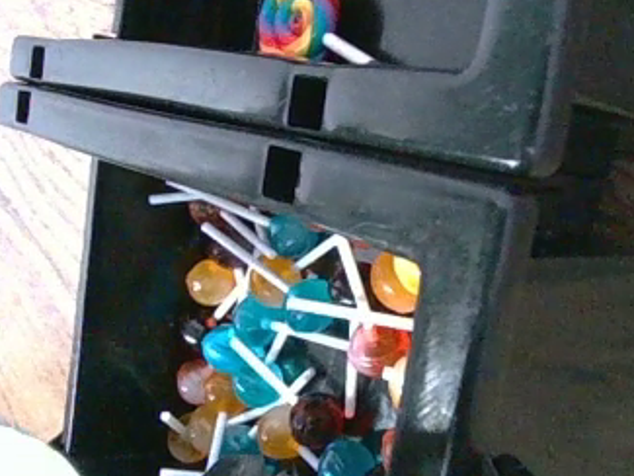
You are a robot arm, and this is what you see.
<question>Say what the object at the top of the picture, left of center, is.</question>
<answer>It is a rainbow-colored swirl lollipop with a white stick.</answer>
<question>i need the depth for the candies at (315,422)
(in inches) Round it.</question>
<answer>around 7 in</answer>
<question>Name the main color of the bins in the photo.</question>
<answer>Black</answer>
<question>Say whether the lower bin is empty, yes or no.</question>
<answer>No, it isn't empty</answer>
